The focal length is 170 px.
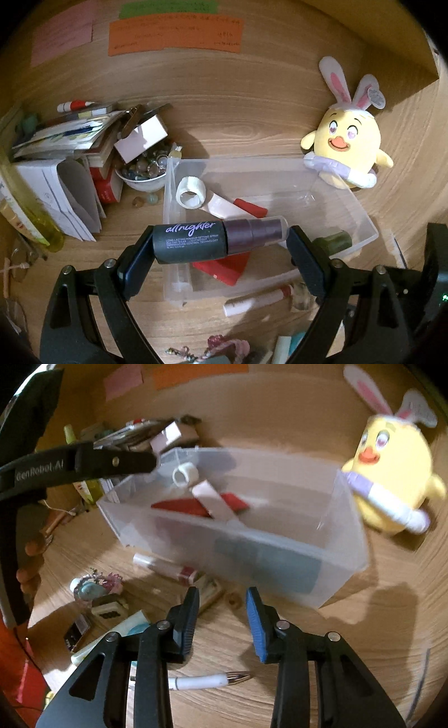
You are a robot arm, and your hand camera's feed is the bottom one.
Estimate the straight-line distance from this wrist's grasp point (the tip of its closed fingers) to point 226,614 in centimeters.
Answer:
2.5

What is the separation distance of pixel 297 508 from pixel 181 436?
23.5 cm

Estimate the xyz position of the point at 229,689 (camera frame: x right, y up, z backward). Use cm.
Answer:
(0.6, -10.6, -10.0)

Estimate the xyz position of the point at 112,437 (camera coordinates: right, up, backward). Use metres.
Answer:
(-0.216, 0.226, -0.239)

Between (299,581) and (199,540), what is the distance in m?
0.08

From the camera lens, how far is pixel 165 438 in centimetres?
26.3

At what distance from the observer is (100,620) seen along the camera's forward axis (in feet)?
0.48

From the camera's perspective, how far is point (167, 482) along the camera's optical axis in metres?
0.26

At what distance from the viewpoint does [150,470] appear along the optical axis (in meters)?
0.12

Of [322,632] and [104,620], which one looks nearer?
[322,632]

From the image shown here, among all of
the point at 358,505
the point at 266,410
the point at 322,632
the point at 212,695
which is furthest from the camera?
the point at 266,410

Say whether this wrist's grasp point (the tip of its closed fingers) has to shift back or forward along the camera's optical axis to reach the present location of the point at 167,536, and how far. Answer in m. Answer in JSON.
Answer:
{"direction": "forward", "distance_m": 0.020}

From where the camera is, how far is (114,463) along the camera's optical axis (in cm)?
8.6

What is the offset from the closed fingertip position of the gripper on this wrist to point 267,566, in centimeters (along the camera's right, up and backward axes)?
(3.2, 2.4, 0.9)

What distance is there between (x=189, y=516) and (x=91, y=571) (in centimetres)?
18.8

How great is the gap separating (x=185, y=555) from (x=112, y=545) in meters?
0.15

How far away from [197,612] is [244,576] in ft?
0.20

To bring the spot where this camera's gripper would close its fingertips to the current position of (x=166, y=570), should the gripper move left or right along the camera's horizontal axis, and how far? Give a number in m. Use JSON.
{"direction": "left", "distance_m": 0.056}

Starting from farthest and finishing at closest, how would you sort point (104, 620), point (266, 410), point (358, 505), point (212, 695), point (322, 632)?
point (266, 410), point (358, 505), point (104, 620), point (322, 632), point (212, 695)

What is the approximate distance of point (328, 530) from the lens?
0.18 metres

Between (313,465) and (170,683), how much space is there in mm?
271

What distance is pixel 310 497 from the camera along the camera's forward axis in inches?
8.40

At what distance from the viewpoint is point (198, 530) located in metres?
0.12

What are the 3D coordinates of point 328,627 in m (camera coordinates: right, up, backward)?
(0.095, -0.068, -0.120)

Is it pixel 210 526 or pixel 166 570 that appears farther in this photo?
pixel 166 570

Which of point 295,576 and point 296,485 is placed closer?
point 295,576

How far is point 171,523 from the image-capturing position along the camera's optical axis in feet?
0.42
